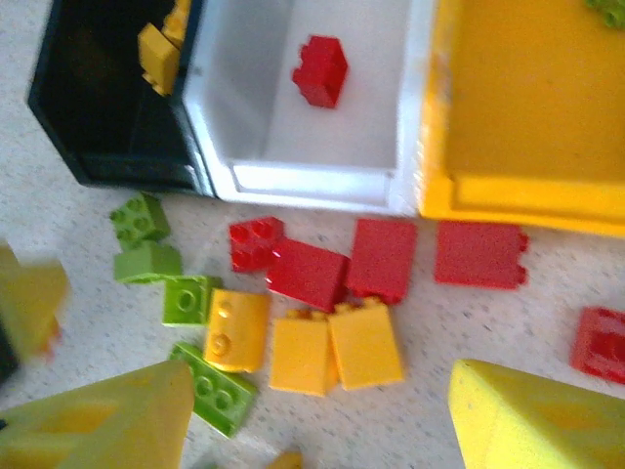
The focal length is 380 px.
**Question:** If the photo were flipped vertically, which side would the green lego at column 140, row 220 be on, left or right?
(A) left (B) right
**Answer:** A

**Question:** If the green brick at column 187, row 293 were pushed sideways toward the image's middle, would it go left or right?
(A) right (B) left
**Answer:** A

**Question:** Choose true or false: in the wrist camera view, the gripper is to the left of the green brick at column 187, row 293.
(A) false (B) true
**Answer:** A

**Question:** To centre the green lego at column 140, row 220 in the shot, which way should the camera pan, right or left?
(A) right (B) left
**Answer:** B

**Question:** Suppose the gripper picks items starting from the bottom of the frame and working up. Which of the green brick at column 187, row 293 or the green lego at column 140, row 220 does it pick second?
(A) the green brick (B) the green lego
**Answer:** B

